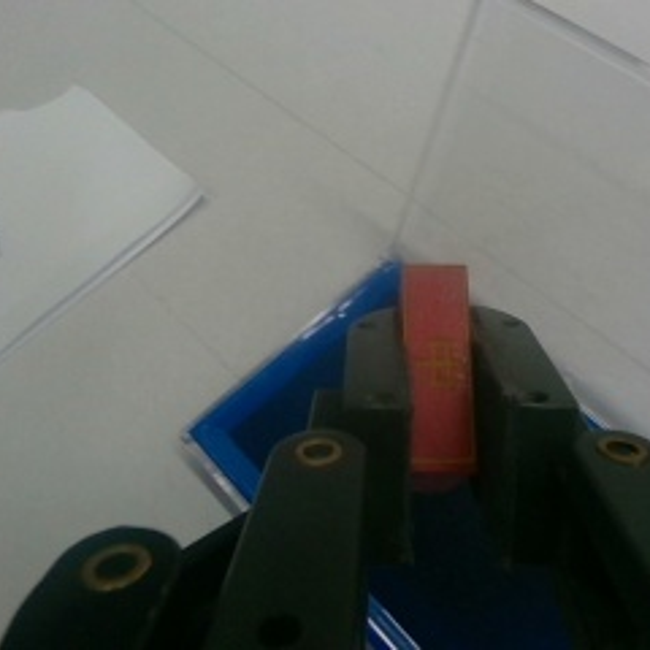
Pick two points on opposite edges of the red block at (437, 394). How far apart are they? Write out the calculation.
True span ≈ 4.0 cm
Opposite edges: (431, 262), (443, 490)
Apparent span = √((443 - 431)² + (490 - 262)²) = 228 px
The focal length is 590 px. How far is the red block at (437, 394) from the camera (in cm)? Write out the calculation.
Depth = focal length × true span / apparent span = 590 × 4.0 / 228 = 10.4 cm
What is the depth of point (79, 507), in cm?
17.3
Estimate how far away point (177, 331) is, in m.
0.198
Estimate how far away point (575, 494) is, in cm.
6.9
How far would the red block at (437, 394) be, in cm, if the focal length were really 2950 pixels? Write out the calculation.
Depth = focal length × true span / apparent span = 2950 × 4.0 / 228 = 51.8 cm
